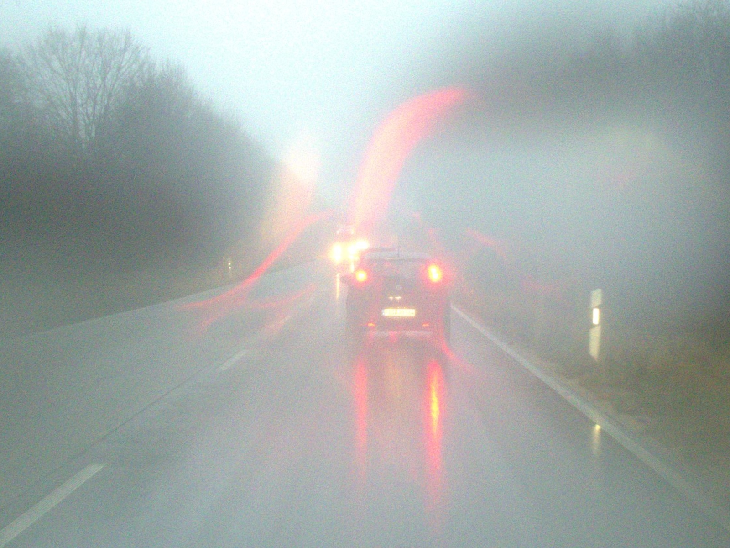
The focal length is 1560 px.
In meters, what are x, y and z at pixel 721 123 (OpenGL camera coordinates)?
(8.27, 3.45, -36.16)

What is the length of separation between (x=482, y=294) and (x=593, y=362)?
5012 millimetres

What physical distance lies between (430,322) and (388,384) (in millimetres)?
1140

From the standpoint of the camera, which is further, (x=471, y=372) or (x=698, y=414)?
(x=471, y=372)

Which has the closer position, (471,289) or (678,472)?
(678,472)

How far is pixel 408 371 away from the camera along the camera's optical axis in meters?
23.8

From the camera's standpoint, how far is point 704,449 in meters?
12.1

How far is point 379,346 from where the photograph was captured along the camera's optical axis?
23.8m

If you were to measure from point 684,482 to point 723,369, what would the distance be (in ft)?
29.3

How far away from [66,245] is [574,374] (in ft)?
107

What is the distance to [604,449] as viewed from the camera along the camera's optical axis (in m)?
18.9

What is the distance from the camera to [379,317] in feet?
78.0

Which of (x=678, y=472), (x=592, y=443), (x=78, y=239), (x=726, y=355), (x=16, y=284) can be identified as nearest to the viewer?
(x=678, y=472)

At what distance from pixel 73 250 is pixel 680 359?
33.4 metres

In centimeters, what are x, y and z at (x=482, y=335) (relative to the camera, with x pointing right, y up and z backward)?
(180, -94, -2387)

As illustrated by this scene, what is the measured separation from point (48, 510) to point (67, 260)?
135ft

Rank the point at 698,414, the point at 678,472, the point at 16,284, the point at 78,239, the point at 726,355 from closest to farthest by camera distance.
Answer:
the point at 678,472 < the point at 698,414 < the point at 726,355 < the point at 16,284 < the point at 78,239

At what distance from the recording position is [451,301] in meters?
23.8

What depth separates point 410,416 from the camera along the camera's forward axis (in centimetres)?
2371

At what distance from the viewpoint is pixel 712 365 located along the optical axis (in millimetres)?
18620

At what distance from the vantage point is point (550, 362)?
62.4 ft

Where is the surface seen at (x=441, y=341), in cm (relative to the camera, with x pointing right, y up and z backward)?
(116, -102, -2379)

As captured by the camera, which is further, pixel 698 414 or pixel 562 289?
pixel 562 289
